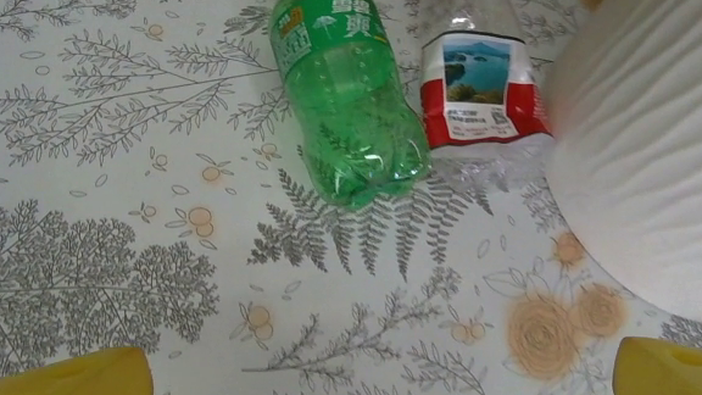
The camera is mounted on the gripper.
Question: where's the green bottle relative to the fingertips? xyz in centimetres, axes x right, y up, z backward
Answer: -1.5, 8.0, -13.0

